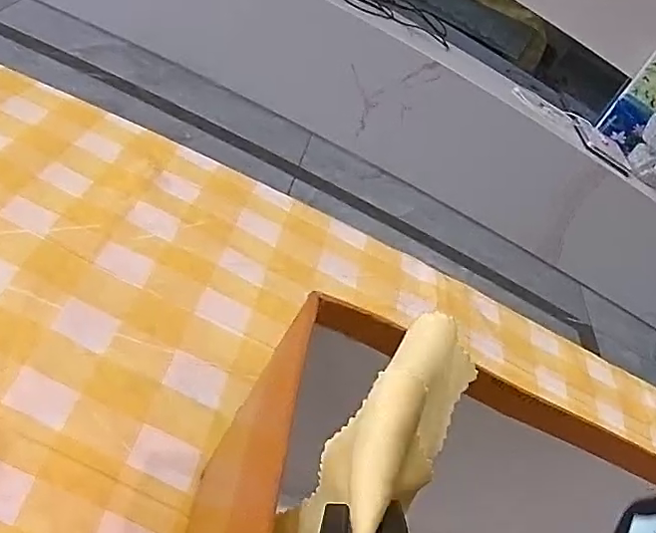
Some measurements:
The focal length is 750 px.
[INFO] the spot at pixel (433, 85) distance from lens: 168.9 cm
[INFO] the spot at pixel (477, 226) camera range: 182.3 cm
[INFO] camera range to the spot at pixel (270, 129): 170.0 cm
[INFO] the spot at pixel (542, 369) camera depth: 57.4 cm
[INFO] the spot at pixel (181, 154) vs the spot at pixel (25, 443) closest: the spot at pixel (25, 443)
[INFO] the spot at pixel (332, 276) depth from viewpoint: 52.7 cm
[INFO] the spot at pixel (542, 369) to the spot at pixel (332, 276) straight line: 19.0 cm
[INFO] straight-line distance the spot at pixel (477, 226) to the spot at pixel (181, 154): 135.1 cm
